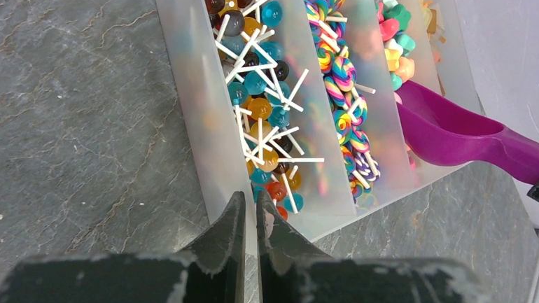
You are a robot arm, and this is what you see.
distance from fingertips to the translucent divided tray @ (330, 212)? The fingertips are 6.9 centimeters from the translucent divided tray @ (330, 212).
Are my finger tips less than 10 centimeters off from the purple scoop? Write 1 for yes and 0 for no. 0
